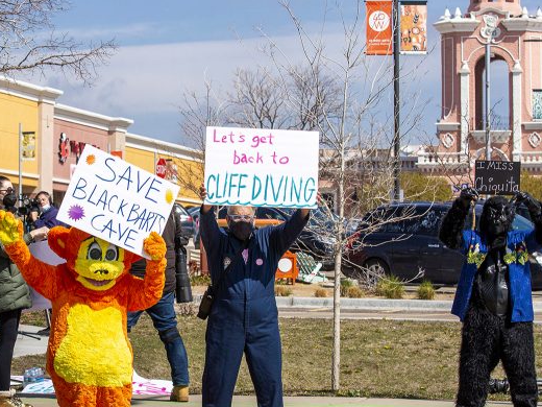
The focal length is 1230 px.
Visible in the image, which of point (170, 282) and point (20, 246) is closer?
point (20, 246)

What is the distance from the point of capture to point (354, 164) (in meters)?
19.2

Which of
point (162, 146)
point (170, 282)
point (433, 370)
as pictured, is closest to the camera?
point (170, 282)

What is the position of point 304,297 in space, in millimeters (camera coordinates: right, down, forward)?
(524, 1470, 19205)

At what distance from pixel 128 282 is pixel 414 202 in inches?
568

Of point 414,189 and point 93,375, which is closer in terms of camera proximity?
point 93,375

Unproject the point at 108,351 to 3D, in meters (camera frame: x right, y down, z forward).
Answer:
(-0.97, 0.88, 7.28)

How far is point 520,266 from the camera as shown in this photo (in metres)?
8.29

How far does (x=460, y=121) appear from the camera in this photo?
68875mm

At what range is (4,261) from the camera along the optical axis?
9763 mm

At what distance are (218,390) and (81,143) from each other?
58.3 metres

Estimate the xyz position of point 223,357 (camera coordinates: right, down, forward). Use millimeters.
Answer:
(-312, 1012, 8070)

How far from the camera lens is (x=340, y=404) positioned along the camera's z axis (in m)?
10.1

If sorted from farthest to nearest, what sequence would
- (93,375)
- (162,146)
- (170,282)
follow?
(162,146) > (170,282) > (93,375)

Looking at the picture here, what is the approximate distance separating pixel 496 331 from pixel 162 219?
243 centimetres

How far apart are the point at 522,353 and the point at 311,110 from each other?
8217 mm

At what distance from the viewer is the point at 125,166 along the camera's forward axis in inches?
290

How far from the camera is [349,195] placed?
74.6 feet

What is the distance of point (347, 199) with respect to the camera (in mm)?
22169

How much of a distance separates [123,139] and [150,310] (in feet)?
202

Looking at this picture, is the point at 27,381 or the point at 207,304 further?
the point at 27,381

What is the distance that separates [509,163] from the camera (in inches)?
788

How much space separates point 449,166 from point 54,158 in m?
20.5
